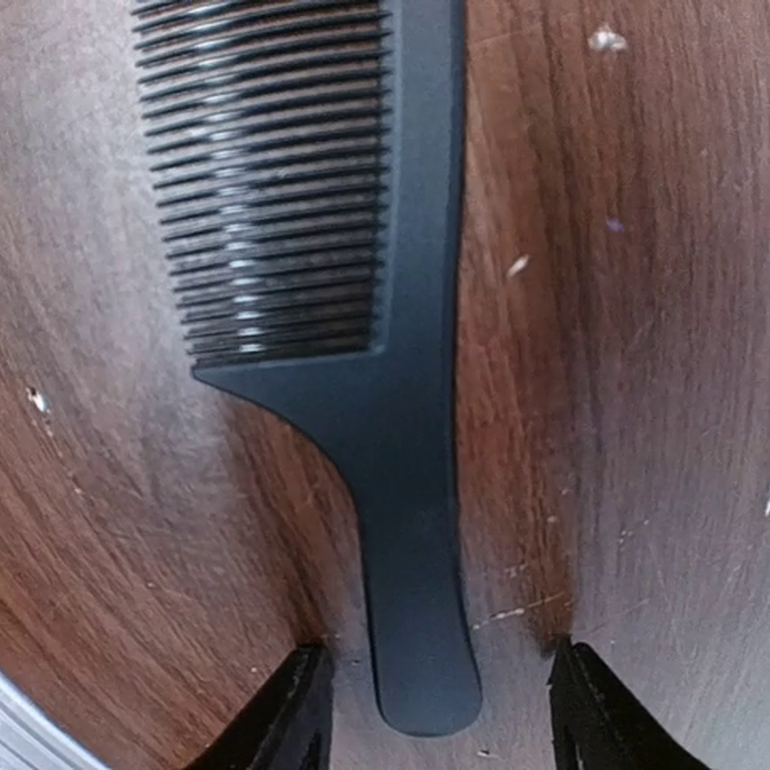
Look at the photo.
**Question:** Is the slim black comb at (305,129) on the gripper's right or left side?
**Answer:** left

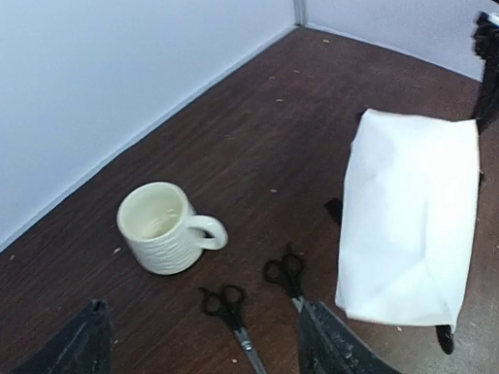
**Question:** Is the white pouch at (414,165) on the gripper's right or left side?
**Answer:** right

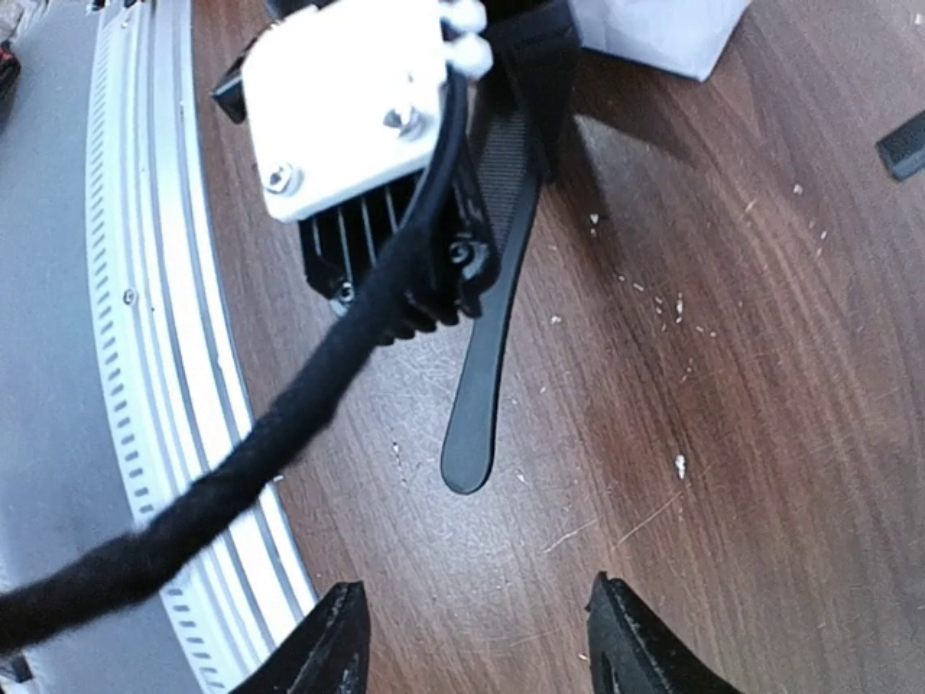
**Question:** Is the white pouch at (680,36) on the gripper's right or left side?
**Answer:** right

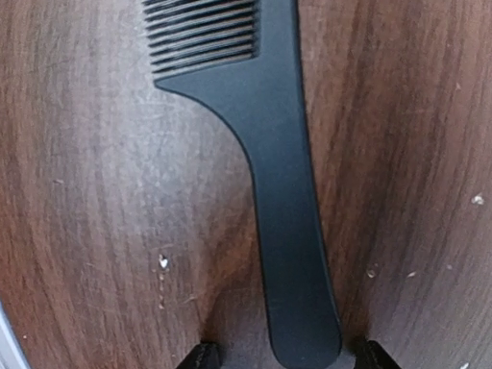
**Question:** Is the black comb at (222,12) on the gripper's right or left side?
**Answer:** left

